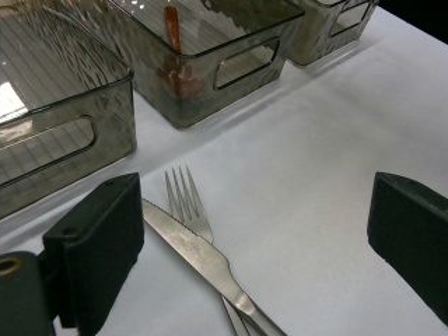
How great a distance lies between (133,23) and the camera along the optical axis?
0.237 meters

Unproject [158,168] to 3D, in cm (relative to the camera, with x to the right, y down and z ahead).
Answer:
(-5.3, 0.1, 24.8)

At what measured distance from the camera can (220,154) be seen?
0.267 m

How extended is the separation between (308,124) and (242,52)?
10.2 cm

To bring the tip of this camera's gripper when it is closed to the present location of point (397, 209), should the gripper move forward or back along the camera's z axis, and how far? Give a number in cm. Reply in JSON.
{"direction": "back", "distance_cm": 3.1}

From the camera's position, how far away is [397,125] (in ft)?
1.087

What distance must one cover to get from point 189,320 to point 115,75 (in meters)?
0.174

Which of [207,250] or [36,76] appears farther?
[36,76]

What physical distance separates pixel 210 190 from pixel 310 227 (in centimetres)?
8.4

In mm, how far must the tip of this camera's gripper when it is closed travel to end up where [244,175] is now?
145

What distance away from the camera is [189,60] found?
0.712ft

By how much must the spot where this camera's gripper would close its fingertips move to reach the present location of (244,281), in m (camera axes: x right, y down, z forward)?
(0.001, 0.070, 0.092)

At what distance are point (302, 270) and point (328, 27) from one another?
0.270 m

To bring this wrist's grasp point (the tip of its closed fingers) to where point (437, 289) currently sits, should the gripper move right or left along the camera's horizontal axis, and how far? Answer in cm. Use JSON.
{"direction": "right", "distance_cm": 3.9}

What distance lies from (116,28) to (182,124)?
0.098 meters

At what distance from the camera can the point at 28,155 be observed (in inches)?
9.20

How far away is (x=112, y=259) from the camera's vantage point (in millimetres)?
75

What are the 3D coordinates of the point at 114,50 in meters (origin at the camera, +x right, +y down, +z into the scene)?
(-0.102, -0.110, 0.285)

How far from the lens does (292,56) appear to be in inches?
14.50

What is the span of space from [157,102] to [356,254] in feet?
0.686

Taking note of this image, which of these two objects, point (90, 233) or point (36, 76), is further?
point (36, 76)

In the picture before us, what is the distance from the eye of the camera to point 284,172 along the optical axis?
0.872 feet

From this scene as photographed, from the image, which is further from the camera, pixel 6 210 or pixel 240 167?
pixel 240 167

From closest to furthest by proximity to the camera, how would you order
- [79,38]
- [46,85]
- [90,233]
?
[90,233]
[79,38]
[46,85]

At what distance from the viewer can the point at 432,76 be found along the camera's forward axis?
41.1 centimetres

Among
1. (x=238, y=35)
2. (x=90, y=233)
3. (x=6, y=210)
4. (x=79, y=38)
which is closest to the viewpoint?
(x=90, y=233)

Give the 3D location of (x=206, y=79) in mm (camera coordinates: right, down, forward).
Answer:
(-14, -72, 246)
